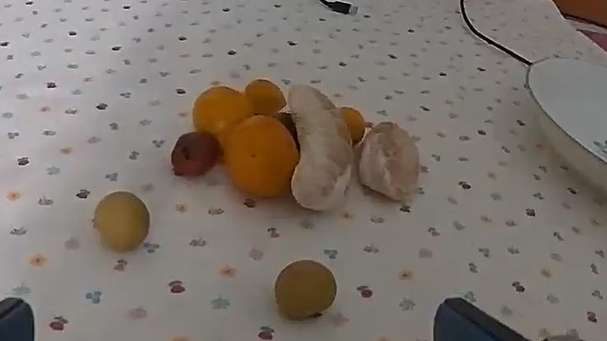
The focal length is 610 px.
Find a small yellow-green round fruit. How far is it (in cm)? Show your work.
Pixel: (119, 216)
Edges: (105, 196), (138, 245)
Size in pixels = sqrt((138 - 105)^2 + (245 - 196)^2) = 59 px
True size ≈ 2.8 cm
Depth = focal length * true size / size in pixels = 610 * 2.8 / 59 = 28.9 cm
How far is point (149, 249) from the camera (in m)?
0.292
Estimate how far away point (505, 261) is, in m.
0.311
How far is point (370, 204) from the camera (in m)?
0.340
